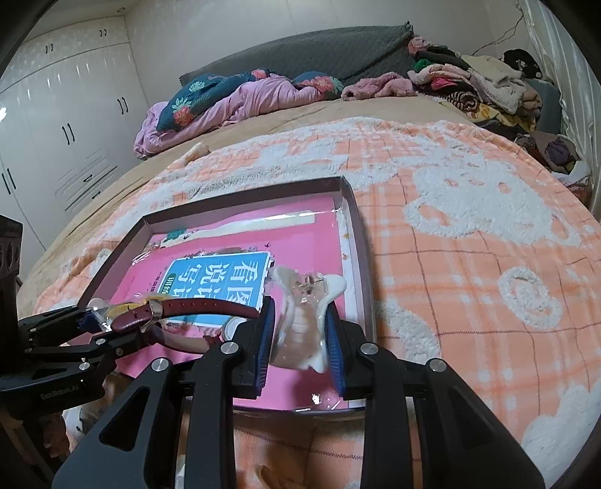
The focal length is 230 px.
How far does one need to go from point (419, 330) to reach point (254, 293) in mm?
131

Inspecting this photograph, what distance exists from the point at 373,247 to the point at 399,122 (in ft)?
1.801

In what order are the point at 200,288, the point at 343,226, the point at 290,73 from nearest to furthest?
the point at 200,288 → the point at 343,226 → the point at 290,73

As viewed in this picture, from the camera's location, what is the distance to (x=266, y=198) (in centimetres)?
27.2

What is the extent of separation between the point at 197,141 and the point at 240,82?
1.782 feet

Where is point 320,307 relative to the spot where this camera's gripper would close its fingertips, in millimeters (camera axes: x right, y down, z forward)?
(11, -4, -8)

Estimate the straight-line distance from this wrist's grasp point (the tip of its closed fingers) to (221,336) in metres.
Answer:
0.069

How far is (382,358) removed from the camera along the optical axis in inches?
2.76

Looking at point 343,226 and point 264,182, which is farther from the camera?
point 264,182

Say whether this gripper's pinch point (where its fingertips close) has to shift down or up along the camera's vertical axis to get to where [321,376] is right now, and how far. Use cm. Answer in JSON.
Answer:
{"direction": "down", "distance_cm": 4.3}

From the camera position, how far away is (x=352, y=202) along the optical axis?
0.207 meters

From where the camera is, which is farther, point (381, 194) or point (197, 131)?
point (197, 131)

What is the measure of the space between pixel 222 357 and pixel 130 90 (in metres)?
3.148

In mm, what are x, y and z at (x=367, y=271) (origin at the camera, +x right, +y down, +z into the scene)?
(43, 15, 138)

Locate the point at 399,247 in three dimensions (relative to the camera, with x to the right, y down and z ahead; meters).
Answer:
(0.090, 0.000, 0.193)

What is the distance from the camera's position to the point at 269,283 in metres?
0.193

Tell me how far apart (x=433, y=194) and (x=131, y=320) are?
313mm

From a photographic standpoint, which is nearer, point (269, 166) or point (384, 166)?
point (384, 166)

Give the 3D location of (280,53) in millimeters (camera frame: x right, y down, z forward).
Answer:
(-150, -1604, 1403)

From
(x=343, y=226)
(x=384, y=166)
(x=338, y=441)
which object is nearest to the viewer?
(x=338, y=441)

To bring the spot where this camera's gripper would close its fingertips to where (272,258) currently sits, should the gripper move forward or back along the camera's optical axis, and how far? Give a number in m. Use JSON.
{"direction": "forward", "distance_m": 0.086}

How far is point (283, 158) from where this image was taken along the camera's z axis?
17.54 inches

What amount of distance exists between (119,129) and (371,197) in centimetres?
278.7

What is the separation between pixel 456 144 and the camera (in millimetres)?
356

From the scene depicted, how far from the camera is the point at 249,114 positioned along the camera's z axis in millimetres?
1204

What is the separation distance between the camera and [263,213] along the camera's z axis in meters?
0.276

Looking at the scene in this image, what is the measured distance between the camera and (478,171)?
0.872 feet
